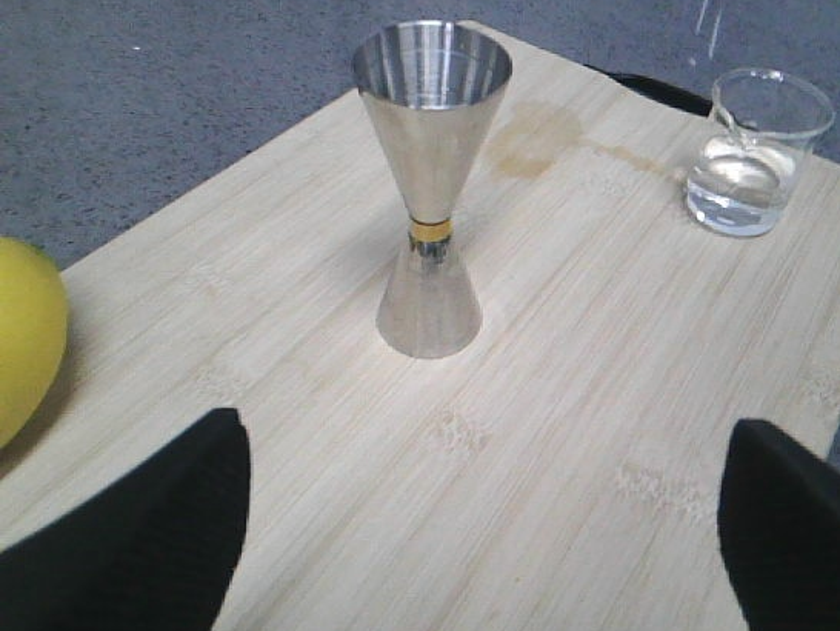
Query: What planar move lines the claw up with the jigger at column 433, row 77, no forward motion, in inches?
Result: Approximately 0.6 inches left and 1.5 inches up.
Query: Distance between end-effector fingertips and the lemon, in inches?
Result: Around 7.2 inches to the lemon.
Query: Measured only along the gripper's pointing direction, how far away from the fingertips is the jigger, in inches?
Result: Around 5.7 inches forward.
